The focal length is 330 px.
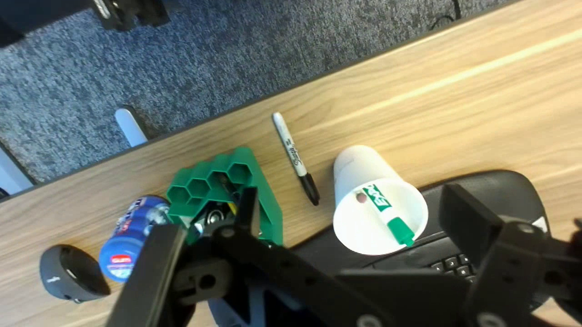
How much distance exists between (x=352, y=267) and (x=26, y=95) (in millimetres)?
1282

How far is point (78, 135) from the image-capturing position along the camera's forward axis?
4.047 ft

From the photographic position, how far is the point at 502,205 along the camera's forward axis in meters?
0.438

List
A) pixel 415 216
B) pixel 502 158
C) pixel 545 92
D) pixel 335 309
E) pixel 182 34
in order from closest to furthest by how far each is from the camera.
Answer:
1. pixel 335 309
2. pixel 415 216
3. pixel 545 92
4. pixel 502 158
5. pixel 182 34

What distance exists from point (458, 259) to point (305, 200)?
22.7 cm

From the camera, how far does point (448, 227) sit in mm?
154

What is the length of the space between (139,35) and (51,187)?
31.68 inches

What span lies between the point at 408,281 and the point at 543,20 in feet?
1.252

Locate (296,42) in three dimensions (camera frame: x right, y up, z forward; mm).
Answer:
(17, 401, 1097)

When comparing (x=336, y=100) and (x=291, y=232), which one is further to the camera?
(x=291, y=232)

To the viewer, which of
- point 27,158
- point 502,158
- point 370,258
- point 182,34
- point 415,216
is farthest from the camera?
point 27,158

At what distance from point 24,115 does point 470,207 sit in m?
1.489

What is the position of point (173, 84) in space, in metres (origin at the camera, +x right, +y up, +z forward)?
(-0.406, 0.275, 1.154)

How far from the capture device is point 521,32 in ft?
1.147

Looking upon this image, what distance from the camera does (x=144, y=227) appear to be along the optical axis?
379mm

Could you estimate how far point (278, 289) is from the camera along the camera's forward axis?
84 mm

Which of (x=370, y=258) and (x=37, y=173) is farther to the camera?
(x=37, y=173)

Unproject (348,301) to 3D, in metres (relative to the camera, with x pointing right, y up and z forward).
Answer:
(0.013, -0.031, 0.076)

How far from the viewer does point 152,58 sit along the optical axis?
111.4cm

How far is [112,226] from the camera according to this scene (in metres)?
0.465

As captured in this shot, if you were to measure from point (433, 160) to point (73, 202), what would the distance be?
475 mm

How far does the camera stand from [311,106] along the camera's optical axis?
0.387 metres

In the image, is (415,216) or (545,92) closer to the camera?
(415,216)
